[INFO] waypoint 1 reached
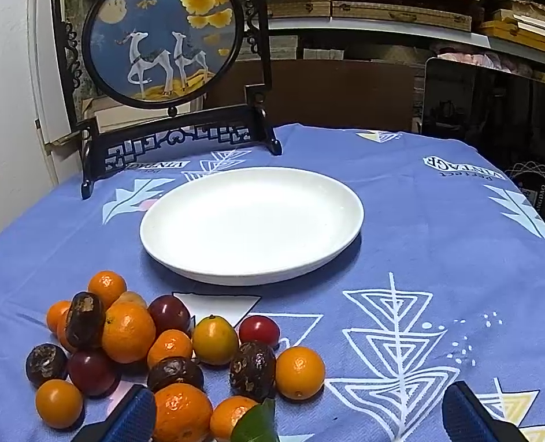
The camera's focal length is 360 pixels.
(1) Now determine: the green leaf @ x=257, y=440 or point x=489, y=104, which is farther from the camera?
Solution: Point x=489, y=104 is the farther one.
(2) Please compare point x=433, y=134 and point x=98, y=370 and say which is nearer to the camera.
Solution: Closer: point x=98, y=370
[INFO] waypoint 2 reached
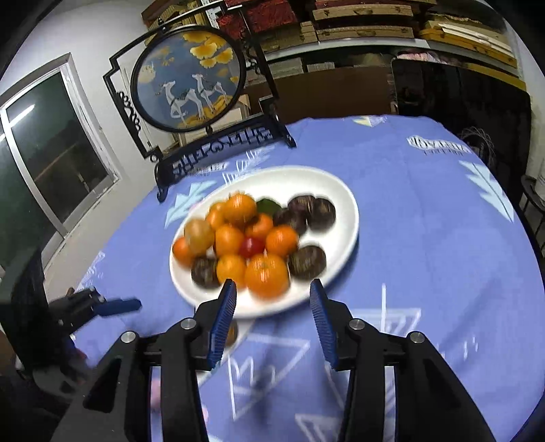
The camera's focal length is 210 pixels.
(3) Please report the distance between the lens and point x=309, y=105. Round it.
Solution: It's 105 cm away.
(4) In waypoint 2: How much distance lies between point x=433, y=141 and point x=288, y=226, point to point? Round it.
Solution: I get 40 cm.
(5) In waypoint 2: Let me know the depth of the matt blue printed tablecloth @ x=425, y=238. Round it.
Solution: Depth: 21 cm.
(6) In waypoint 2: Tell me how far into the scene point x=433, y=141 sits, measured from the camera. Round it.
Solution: I'd estimate 34 cm.
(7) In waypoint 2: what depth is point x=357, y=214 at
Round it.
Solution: It's 22 cm away.
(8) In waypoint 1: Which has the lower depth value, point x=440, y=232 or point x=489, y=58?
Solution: The closer one is point x=440, y=232.
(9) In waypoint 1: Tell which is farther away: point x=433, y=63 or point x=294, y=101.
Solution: I think point x=294, y=101.
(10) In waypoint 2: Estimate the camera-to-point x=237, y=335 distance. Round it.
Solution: 20 cm from the camera.
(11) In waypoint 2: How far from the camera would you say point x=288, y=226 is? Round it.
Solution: About 25 cm.
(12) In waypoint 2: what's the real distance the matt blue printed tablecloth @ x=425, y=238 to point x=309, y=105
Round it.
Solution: Just about 112 cm.
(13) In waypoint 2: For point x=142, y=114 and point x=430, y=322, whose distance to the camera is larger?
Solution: Point x=142, y=114, by depth.
